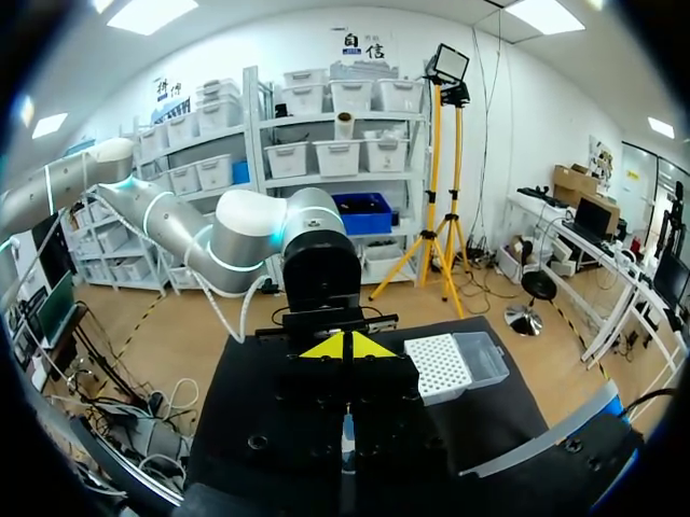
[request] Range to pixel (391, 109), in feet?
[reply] 4.1 feet
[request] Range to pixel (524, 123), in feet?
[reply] 5.4 feet
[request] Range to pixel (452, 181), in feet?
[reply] 6.4 feet
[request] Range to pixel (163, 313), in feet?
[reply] 5.1 feet
